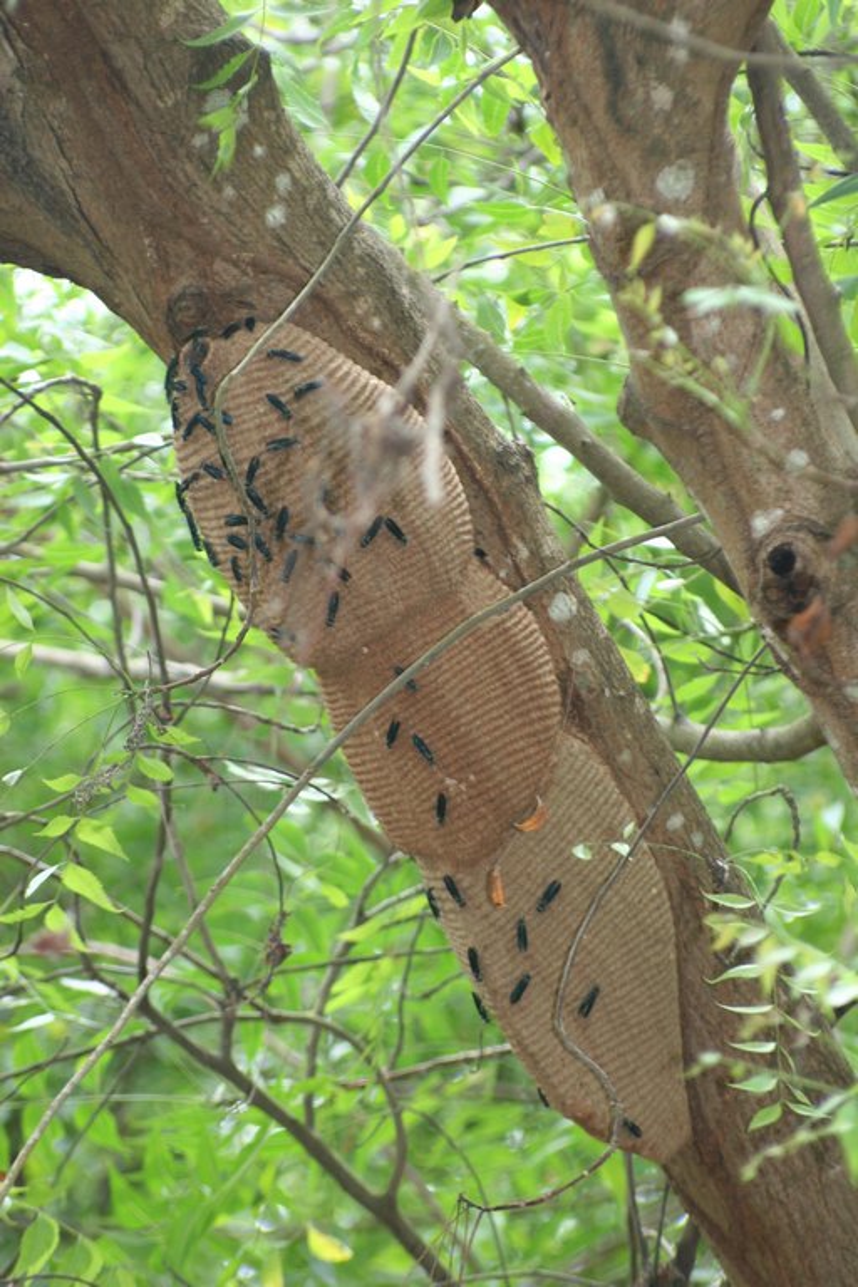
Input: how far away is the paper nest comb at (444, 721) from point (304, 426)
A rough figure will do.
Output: about 0.2 m
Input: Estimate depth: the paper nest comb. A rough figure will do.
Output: about 1.3 m
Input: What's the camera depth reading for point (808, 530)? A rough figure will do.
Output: about 1.2 m
